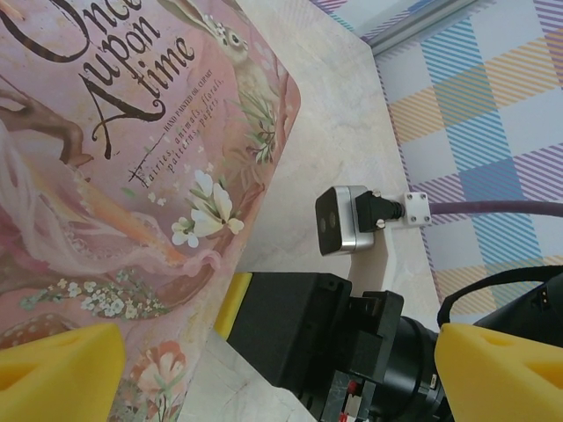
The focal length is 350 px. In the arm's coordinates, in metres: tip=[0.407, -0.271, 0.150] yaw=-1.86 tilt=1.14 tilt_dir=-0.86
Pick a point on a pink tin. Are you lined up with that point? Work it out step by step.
Pink tin: pixel (132, 176)
Where the gripper would land if it went straight down: (175, 348)
Offset right in the image ≈ -0.028 m
Offset up in the image ≈ 0.058 m
Image right, in the arm's axes = (cos(yaw), sin(yaw)) = (cos(-1.86), sin(-1.86)) = (-0.285, -0.958)
Image up, in the arm's axes = (-sin(yaw), cos(yaw)) = (0.958, -0.285)
Move = offset right · image right + offset up · image up = -0.028 · (-0.285, -0.958) + 0.058 · (0.958, -0.285) = (0.064, 0.010) m
New position = tip + move = (0.407, -0.271) + (0.064, 0.010) = (0.471, -0.261) m
Distance to move = √(0.064² + 0.010²) = 0.065 m
Lined up (within 0.02 m)? 0.065 ≥ 0.02, so no
